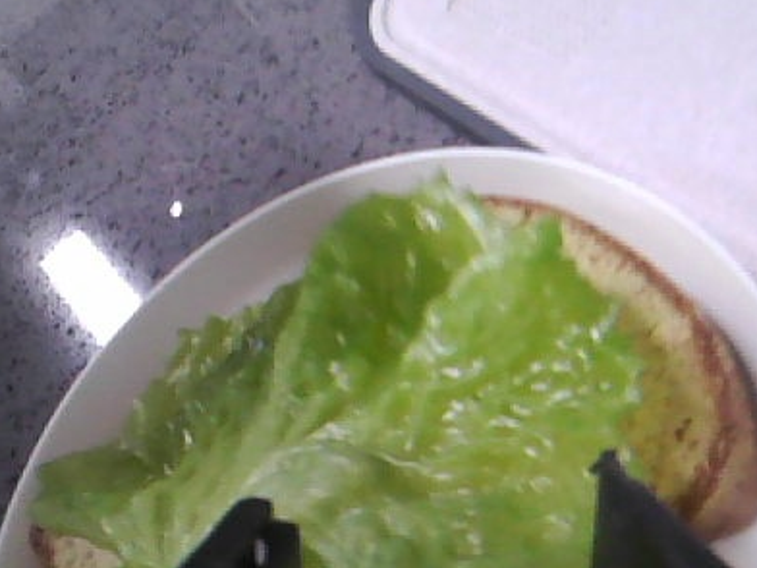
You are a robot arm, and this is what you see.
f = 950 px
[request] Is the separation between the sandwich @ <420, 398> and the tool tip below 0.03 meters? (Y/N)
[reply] N
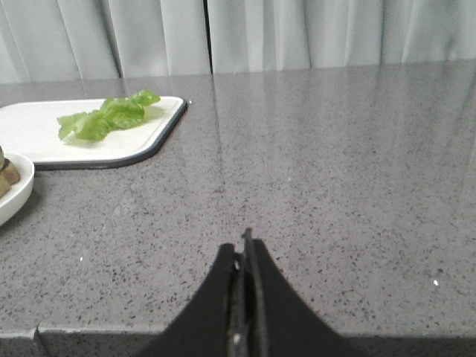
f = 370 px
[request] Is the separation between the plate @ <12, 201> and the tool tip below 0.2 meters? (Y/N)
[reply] N
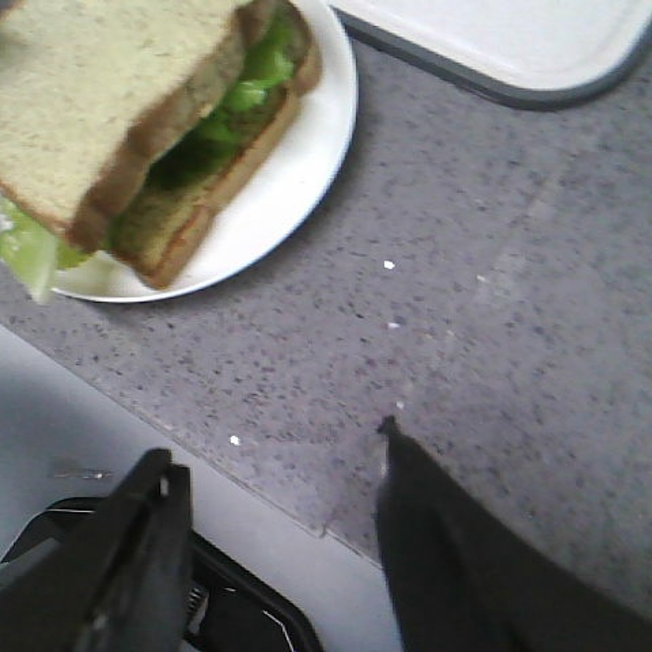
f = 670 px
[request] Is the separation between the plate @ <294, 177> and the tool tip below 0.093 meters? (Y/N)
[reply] N
